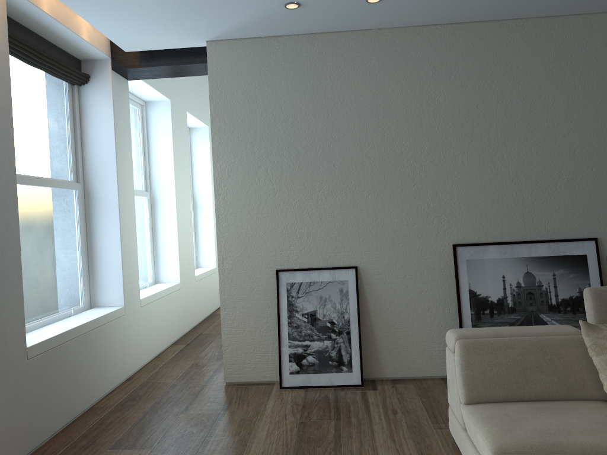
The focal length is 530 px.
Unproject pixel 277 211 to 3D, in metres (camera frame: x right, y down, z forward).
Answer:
(-0.22, -0.14, 4.55)

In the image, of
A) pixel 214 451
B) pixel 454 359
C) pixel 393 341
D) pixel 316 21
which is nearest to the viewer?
pixel 454 359

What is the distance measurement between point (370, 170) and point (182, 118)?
3618 millimetres

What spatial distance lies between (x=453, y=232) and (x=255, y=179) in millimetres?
1756

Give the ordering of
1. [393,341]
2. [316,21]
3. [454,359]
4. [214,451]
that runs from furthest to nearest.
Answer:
1. [393,341]
2. [316,21]
3. [214,451]
4. [454,359]

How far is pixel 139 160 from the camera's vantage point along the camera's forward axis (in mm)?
6492

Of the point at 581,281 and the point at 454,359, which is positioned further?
the point at 581,281

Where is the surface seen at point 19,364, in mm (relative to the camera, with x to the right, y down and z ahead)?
(-1781, 856, 3295)

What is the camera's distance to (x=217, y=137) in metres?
4.57

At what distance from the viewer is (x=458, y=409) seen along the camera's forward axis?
297cm

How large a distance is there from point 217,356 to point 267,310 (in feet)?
4.31

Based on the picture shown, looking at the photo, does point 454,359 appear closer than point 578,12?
Yes

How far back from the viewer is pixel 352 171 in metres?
4.50

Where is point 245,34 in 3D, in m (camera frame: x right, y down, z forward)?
(-0.49, -1.63, 4.43)

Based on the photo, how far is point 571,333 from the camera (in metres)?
3.01

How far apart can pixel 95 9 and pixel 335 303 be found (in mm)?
2915

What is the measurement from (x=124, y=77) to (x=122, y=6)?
1528 mm

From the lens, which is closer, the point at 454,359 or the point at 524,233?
the point at 454,359

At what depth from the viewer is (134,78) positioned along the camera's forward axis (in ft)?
17.2

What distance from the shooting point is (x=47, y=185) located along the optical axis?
4.32 metres

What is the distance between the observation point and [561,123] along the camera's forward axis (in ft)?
14.4

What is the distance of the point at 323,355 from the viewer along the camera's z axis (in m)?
4.41

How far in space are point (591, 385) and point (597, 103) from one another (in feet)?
8.58
